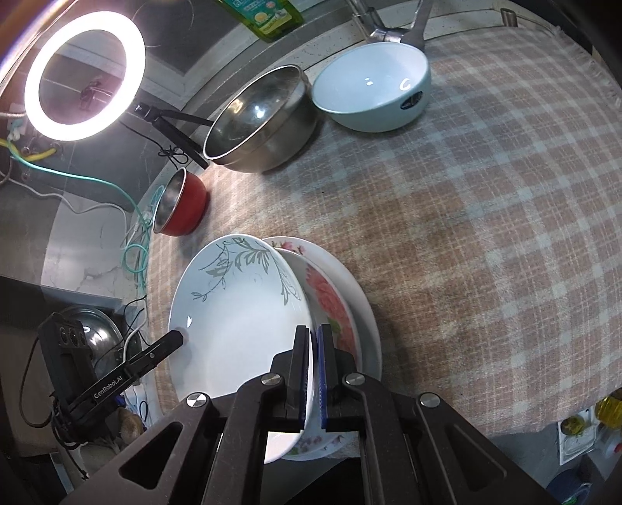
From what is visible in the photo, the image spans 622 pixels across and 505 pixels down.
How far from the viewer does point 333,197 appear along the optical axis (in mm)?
214

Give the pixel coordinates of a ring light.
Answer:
(82, 74)

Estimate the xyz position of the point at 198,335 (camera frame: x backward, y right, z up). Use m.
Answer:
(-0.213, -0.113, -0.066)

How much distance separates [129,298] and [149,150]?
1.343ft

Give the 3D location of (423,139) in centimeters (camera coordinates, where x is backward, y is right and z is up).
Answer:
(-17.6, 10.0, 11.7)

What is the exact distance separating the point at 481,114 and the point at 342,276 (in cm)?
20.4

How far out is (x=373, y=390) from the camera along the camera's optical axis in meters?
0.071

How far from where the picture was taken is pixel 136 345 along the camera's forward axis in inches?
19.62

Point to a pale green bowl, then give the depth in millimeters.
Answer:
(372,89), 176 millimeters

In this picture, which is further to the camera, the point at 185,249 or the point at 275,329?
the point at 185,249

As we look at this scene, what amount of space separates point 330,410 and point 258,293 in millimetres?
130

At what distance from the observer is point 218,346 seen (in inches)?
8.03

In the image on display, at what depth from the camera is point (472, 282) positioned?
0.466 feet

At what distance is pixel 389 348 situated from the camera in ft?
0.546

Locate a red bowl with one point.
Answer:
(182,206)

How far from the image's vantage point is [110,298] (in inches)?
19.48

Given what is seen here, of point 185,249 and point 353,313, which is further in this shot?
point 185,249

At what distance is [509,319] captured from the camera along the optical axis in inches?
4.82

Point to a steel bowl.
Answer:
(260,119)

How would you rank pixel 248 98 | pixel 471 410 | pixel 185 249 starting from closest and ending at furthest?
pixel 471 410 < pixel 248 98 < pixel 185 249

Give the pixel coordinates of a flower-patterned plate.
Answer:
(331,294)

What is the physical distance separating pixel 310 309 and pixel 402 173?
0.141 metres
